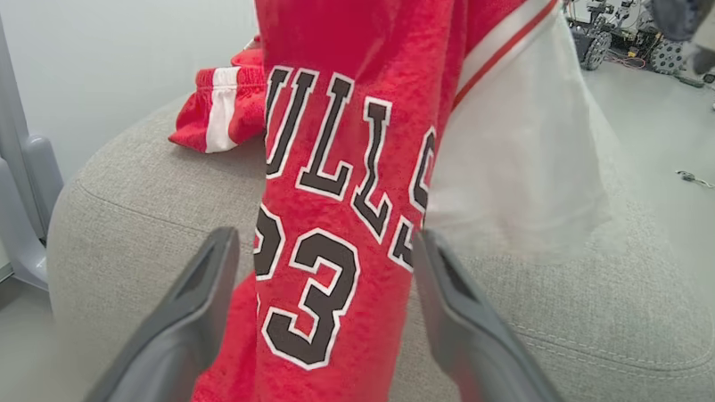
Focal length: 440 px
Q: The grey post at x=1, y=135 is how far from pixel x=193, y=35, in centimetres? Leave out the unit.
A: 42.9
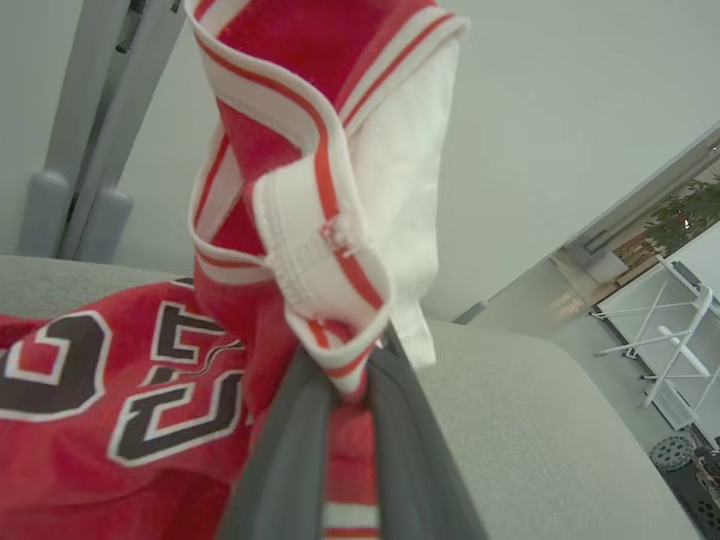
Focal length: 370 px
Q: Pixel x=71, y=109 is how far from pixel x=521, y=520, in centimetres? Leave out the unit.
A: 59.1
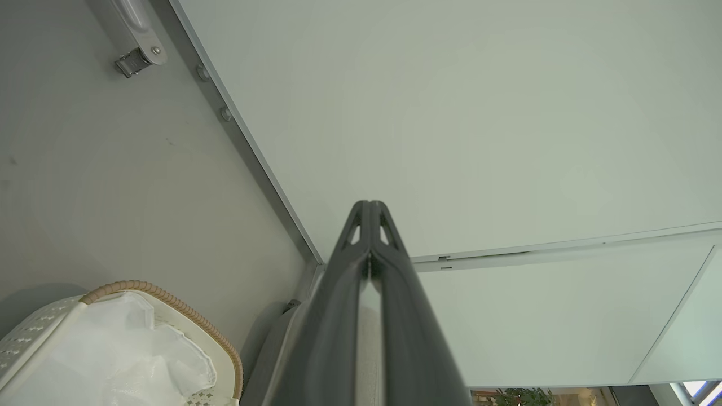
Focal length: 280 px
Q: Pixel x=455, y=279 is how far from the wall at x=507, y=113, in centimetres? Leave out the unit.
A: 54.8
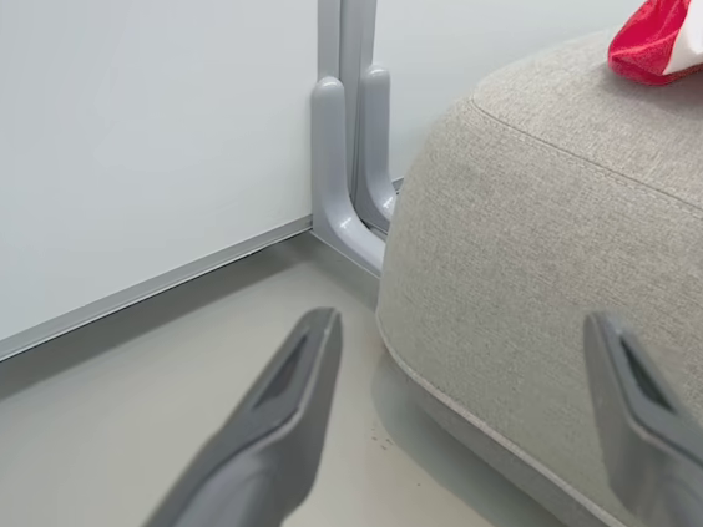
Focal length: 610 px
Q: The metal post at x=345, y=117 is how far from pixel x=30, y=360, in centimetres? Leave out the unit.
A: 38.4
